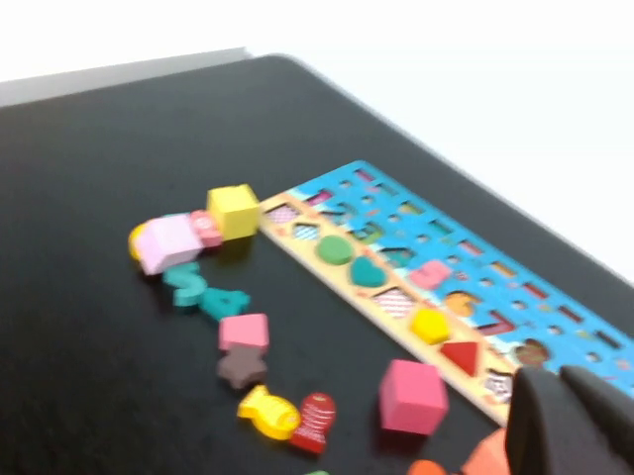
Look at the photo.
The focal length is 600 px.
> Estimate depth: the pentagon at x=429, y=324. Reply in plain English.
Its depth is about 49.3 centimetres.
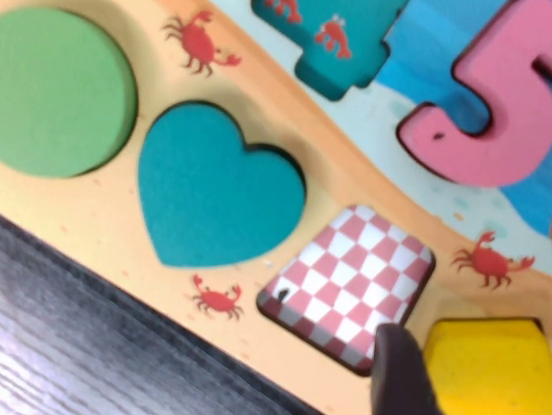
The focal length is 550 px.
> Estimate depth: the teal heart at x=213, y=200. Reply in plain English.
Its depth is about 11.7 centimetres.
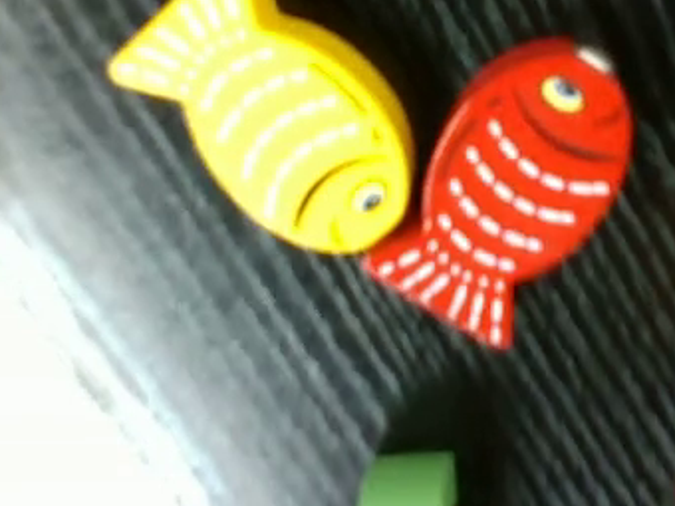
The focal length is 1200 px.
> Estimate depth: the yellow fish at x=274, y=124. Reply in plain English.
Its depth is about 15.5 centimetres.
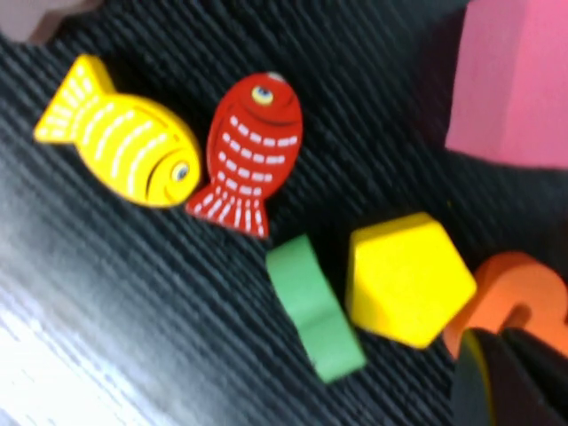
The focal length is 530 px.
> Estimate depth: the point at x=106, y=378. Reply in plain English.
Its depth is about 16.3 centimetres.
